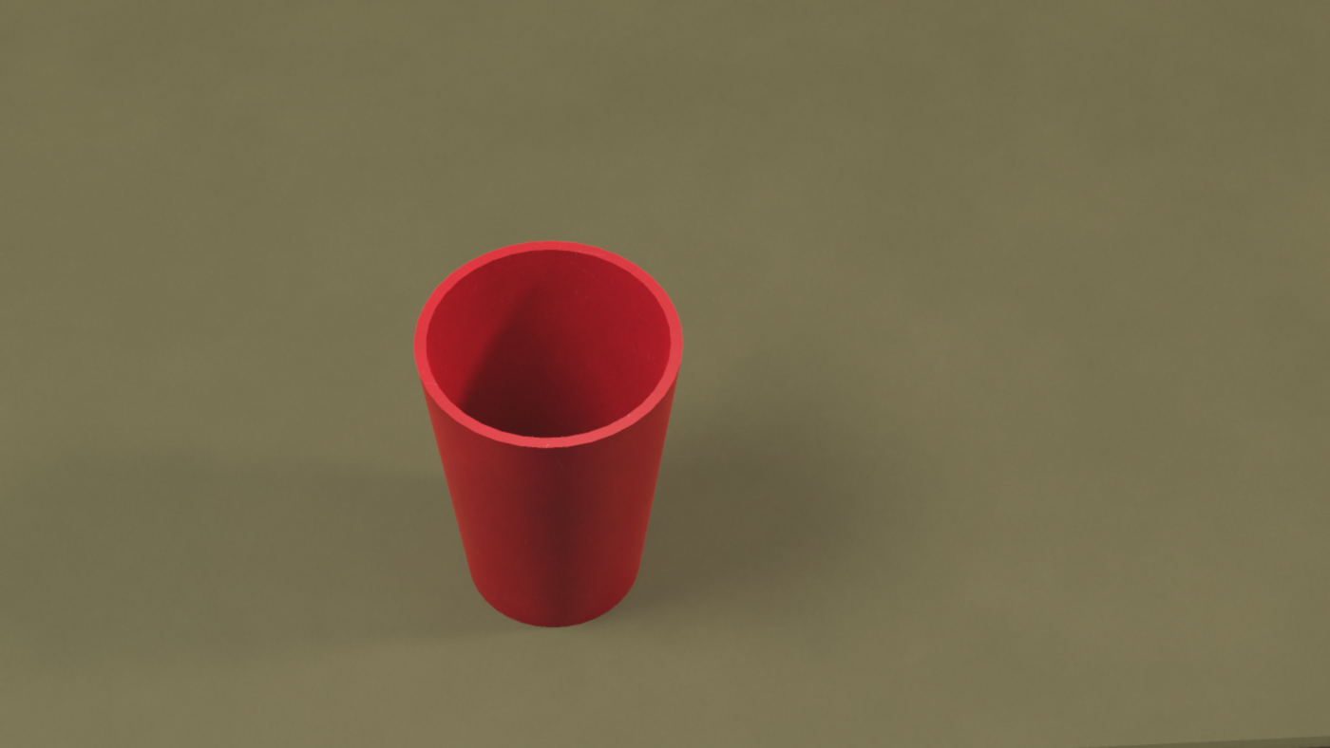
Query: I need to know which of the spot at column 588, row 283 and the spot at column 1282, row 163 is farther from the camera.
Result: The spot at column 1282, row 163.
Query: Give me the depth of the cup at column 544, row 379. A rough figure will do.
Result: Approximately 822 millimeters.
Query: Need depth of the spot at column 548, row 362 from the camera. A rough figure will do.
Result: Approximately 817 millimeters.
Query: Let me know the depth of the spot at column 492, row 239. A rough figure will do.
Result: Approximately 916 millimeters.
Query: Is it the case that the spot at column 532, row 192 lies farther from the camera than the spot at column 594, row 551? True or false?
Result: True.
